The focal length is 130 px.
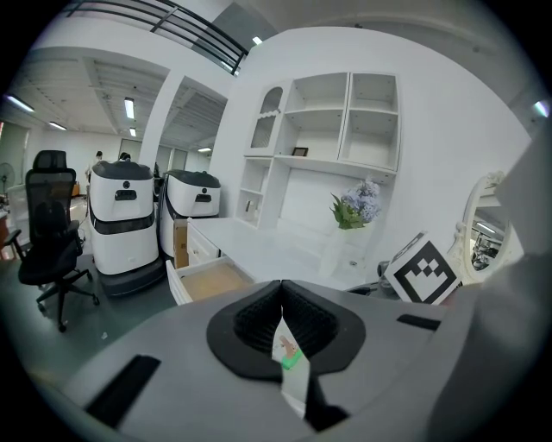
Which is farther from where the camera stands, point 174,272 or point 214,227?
point 214,227

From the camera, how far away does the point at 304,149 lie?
0.91 metres

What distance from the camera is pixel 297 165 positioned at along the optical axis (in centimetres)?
87.3

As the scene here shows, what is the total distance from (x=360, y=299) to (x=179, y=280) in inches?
17.34

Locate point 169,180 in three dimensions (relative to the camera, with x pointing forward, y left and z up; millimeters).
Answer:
(992, 1020, 375)

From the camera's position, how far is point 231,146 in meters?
1.42

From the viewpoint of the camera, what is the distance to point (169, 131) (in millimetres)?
3168

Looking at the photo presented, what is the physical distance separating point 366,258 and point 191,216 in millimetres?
1386

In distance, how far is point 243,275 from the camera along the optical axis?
51.7cm

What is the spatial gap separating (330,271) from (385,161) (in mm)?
754

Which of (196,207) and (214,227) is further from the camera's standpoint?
(196,207)

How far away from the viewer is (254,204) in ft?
3.25

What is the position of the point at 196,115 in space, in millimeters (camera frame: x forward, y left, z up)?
(2330, 1975, 2549)

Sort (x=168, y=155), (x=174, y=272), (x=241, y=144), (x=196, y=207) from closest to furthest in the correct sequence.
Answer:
(x=174, y=272) → (x=196, y=207) → (x=241, y=144) → (x=168, y=155)

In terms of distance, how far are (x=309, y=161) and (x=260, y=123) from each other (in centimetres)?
52.9

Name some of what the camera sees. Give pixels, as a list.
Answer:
- green band (290, 362)

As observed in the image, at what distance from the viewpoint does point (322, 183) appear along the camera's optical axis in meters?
0.89

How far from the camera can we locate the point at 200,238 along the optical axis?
0.64 m
